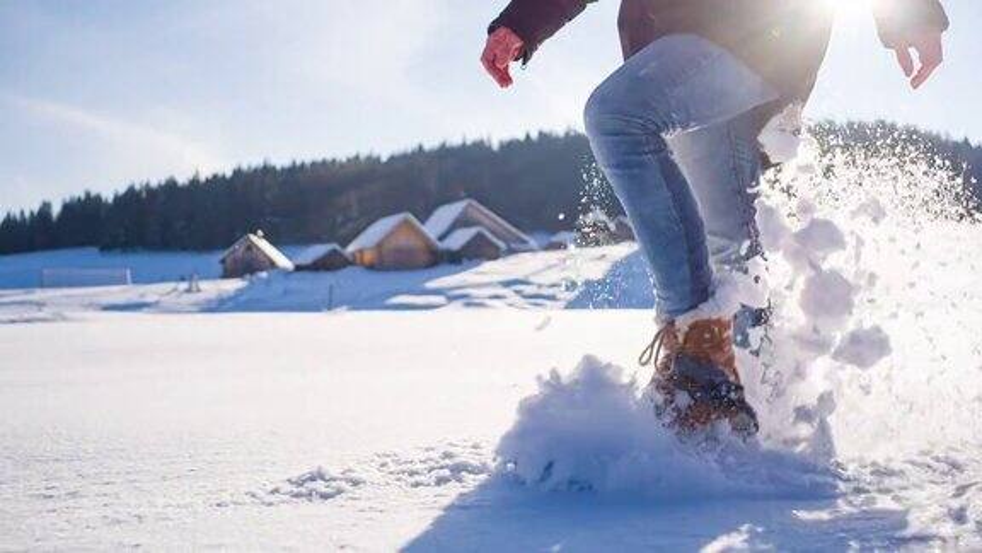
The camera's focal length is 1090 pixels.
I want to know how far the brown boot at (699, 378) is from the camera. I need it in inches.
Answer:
88.6 inches
